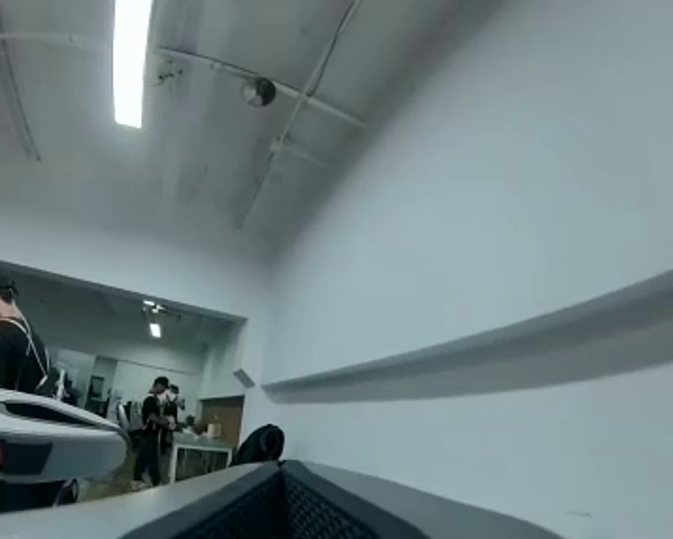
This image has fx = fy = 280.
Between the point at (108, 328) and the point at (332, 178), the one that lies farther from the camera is the point at (108, 328).
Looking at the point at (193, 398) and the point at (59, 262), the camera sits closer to the point at (59, 262).
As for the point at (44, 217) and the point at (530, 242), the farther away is the point at (44, 217).
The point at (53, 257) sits 6.4 ft from the camera.
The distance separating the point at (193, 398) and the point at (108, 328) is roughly 7.3 ft.
